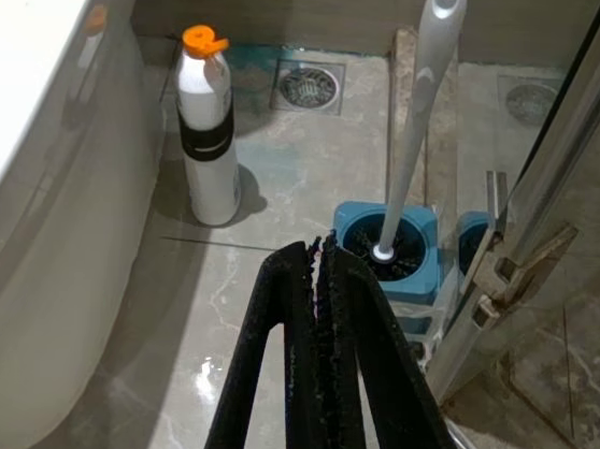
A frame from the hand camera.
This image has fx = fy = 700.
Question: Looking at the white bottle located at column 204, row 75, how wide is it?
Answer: It's about 5.8 centimetres across.

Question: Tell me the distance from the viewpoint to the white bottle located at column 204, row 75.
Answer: Approximately 68.0 centimetres.

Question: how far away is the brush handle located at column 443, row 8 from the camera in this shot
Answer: Roughly 43.6 centimetres from the viewpoint.

